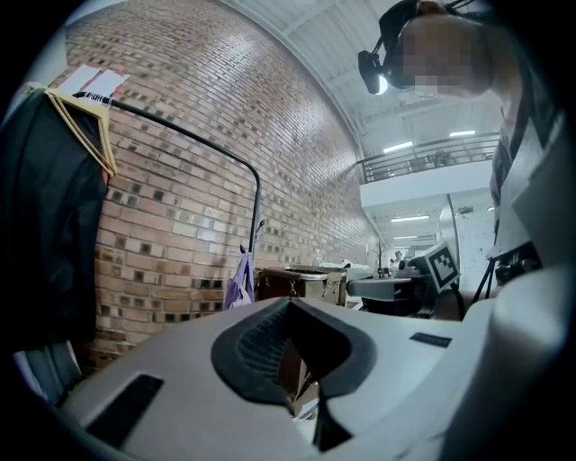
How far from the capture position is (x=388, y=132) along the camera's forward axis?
11.817 feet

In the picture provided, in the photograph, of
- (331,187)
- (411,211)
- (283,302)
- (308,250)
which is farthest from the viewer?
(411,211)

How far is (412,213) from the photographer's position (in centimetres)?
335.1

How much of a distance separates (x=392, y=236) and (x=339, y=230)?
3964 mm

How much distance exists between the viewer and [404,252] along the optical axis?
14.192ft

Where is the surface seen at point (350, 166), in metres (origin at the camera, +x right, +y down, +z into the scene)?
(1.498, -1.578, 2.989)

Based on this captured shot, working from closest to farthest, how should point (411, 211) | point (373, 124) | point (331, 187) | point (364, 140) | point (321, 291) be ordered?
point (321, 291), point (331, 187), point (411, 211), point (373, 124), point (364, 140)

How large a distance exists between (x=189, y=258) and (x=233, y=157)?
526 millimetres

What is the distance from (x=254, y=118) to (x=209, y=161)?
607 millimetres

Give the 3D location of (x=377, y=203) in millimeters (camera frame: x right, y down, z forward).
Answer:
(2260, -680, 3102)

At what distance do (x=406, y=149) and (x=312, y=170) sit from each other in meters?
3.875

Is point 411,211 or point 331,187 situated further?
point 411,211

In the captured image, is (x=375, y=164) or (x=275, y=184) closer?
(x=275, y=184)

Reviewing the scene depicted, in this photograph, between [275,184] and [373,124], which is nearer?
[275,184]

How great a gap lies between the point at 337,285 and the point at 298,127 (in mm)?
1698

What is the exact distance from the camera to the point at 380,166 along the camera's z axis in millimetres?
3411

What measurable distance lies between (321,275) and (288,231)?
1.887 ft

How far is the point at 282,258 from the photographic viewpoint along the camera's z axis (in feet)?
3.388

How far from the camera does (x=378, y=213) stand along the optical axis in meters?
3.624

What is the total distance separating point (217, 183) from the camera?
69.6cm

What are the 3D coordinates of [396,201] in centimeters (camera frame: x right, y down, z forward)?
(265.6, -72.5, 283.1)

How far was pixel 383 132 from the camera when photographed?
3.676m

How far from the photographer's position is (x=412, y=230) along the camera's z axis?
3.883 m
